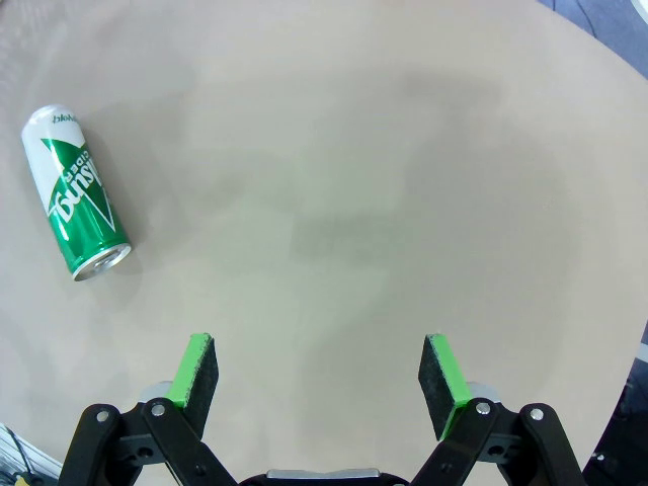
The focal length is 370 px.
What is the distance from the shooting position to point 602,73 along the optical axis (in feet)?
0.856

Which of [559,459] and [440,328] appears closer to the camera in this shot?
[559,459]

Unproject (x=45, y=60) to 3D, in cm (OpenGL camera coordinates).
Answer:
(-27.3, 18.6, -24.4)

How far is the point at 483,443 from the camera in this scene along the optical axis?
0.244 ft

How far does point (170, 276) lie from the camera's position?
0.846 ft

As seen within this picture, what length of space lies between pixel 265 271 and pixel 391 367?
119 mm

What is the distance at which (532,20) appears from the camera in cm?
25.6

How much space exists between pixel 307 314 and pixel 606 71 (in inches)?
15.04

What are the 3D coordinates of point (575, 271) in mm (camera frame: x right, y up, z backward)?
(222, -19, -270)

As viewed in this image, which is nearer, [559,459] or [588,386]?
[559,459]

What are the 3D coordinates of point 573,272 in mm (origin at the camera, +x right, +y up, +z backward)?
(220, -20, -270)

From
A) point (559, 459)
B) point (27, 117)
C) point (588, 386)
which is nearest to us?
point (559, 459)

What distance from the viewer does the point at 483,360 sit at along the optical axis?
0.887 feet

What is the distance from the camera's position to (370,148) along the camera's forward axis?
0.258m

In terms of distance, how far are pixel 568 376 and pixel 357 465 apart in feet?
0.693

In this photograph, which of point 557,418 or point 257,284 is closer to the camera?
point 557,418

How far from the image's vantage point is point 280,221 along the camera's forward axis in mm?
259

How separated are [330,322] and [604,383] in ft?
0.975

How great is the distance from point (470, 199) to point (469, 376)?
142 mm

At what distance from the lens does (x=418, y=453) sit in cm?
27.3

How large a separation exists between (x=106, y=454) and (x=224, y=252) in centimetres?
19.5

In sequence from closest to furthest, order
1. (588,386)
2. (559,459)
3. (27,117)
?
(559,459) < (27,117) < (588,386)

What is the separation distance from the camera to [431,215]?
0.860ft
